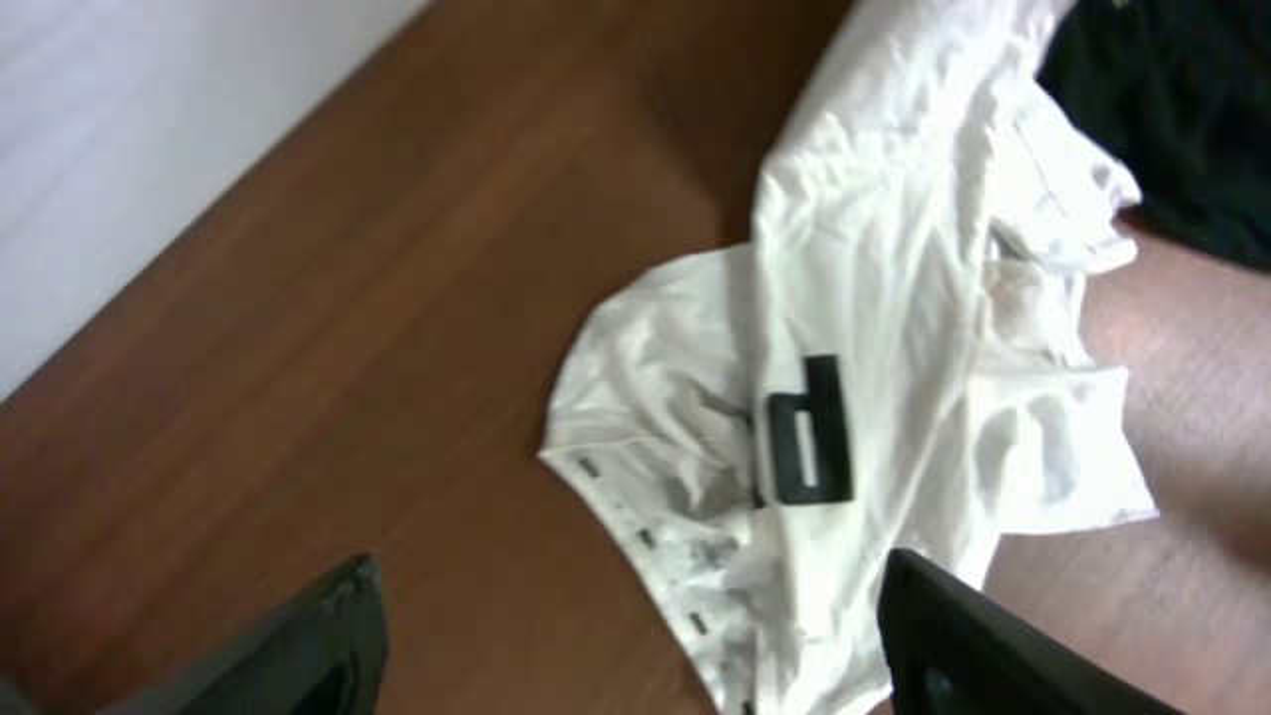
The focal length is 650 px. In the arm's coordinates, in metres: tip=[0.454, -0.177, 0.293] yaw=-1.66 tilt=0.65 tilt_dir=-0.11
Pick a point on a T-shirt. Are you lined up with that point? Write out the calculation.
T-shirt: pixel (837, 400)
Spot straight below the gripper: (626, 508)
Offset right in the picture ≈ 0.123 m
Offset up in the picture ≈ 0.064 m
Picture right, in the arm's axes = (cos(yaw), sin(yaw)) = (cos(-1.66), sin(-1.66)) = (-0.089, -0.996)
Picture up, in the arm's axes = (-sin(yaw), cos(yaw)) = (0.996, -0.089)
Move = offset right × picture right + offset up × picture up = 0.123 × (-0.089, -0.996) + 0.064 × (0.996, -0.089) = (0.053, -0.128) m
Target = tip + move = (0.454, -0.177) + (0.053, -0.128) = (0.507, -0.305) m
Distance to move = √(0.053² + (-0.128)²) = 0.139 m
Lined up (within 0.02 m)? 0.139 ≥ 0.02, so no
